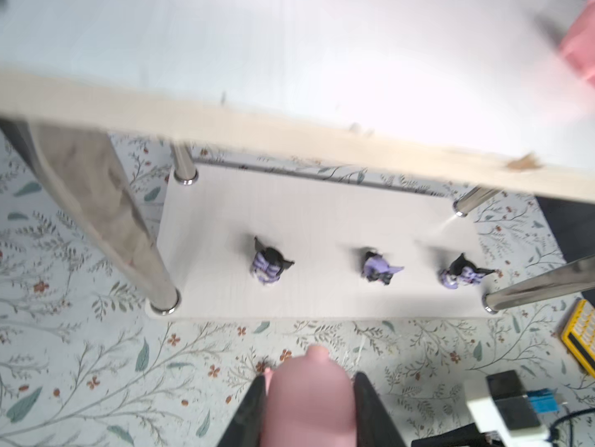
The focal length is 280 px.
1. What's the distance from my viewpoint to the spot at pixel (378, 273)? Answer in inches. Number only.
13.8
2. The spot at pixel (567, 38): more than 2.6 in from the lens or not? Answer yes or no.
yes
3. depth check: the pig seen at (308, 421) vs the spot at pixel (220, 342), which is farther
spot at pixel (220, 342)
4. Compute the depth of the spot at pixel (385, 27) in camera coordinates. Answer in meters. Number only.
0.120
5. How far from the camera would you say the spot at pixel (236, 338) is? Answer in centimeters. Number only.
37.4
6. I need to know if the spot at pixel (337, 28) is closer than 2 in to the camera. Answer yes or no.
no
